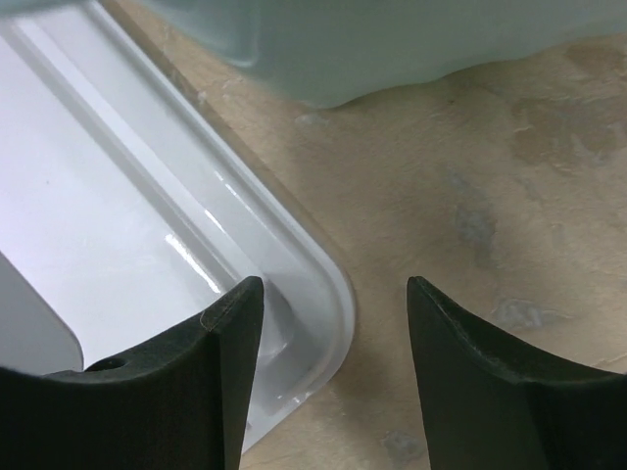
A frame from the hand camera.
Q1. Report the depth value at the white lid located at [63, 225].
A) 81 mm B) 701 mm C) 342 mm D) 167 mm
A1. D

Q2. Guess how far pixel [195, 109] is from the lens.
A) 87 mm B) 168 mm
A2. B

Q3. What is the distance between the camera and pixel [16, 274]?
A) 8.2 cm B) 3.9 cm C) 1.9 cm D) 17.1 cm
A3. D

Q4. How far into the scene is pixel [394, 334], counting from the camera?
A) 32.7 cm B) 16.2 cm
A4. B

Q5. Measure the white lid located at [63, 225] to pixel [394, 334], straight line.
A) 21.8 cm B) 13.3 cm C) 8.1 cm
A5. B

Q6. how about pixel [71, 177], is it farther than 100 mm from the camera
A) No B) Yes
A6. B

